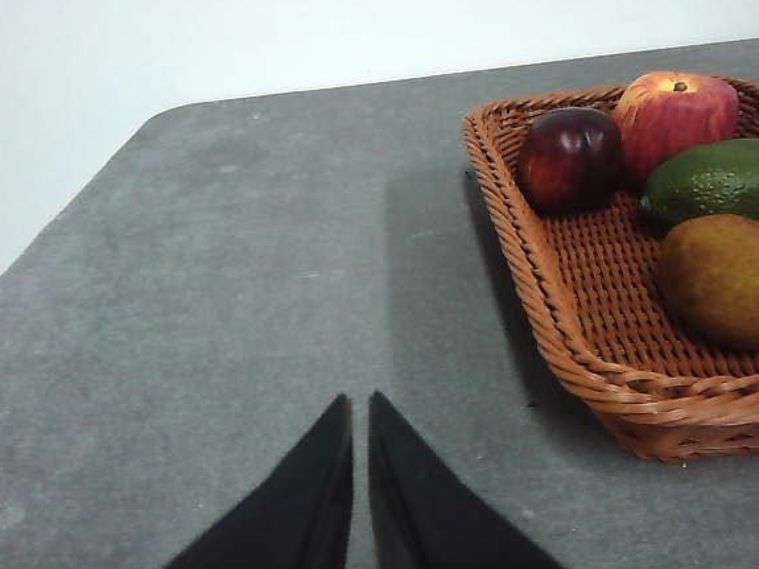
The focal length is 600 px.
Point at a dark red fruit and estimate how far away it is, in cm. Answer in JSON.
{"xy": [569, 159], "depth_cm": 34.8}
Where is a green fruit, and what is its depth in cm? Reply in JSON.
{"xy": [713, 177], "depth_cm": 31.1}
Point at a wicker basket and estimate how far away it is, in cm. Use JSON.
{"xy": [544, 272], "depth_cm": 25.3}
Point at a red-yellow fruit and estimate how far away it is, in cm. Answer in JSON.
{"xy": [675, 114], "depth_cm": 34.4}
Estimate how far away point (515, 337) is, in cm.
30.7
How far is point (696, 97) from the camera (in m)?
0.342
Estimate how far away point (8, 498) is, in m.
0.261
